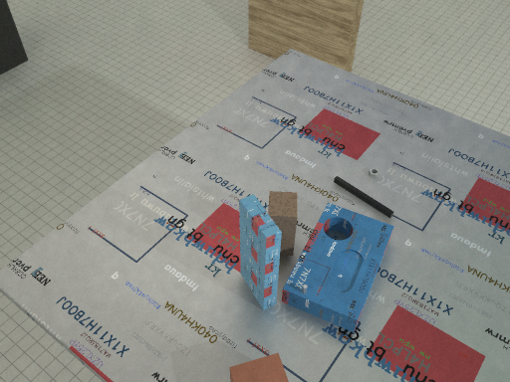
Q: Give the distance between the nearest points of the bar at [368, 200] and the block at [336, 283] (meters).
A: 0.050
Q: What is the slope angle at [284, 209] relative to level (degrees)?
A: 0
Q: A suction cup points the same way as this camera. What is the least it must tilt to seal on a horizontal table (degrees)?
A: 43
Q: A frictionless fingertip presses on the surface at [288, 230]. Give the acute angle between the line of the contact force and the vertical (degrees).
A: 90
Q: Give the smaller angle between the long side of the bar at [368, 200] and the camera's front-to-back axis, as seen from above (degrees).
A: 47
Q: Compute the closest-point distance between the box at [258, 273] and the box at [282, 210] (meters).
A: 0.039
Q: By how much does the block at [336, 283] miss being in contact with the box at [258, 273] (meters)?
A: 0.010
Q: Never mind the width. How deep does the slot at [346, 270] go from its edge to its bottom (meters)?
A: 0.004
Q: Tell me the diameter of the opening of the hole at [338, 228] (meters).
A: 0.053
